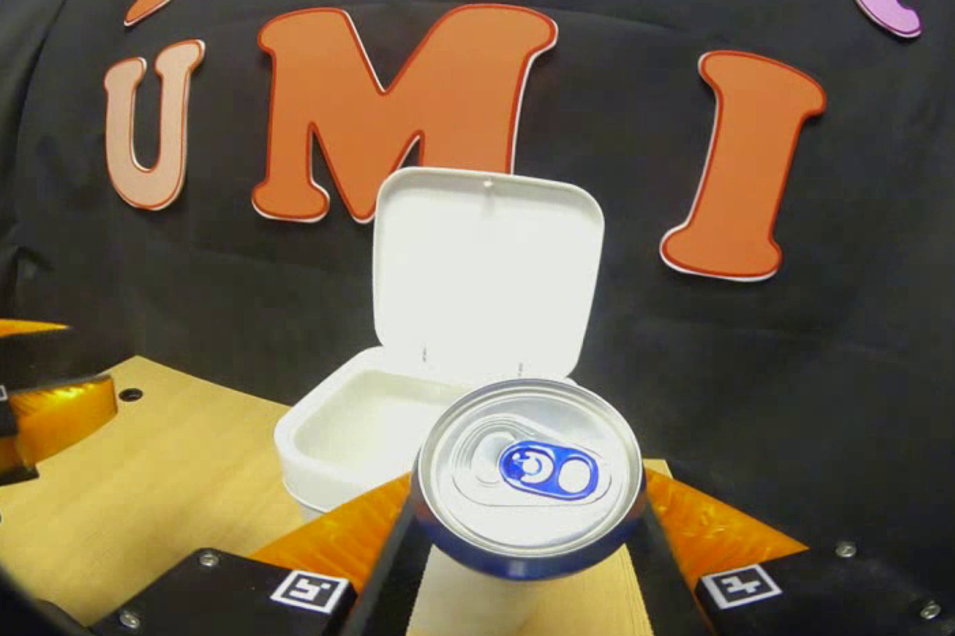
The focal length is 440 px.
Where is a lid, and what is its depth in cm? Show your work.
Position in the image: (482, 236)
Endpoints: (373, 265), (593, 290)
Span in pixels = sqrt((593 - 373)^2 + (290 - 265)^2) = 221 px
Physical span: about 18.8 cm
Distance from the camera = focal length * physical span / span in pixels = 440 * 18.8 / 221 = 37.4 cm
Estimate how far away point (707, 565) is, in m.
0.08
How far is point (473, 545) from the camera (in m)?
0.10
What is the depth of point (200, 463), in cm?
43.9
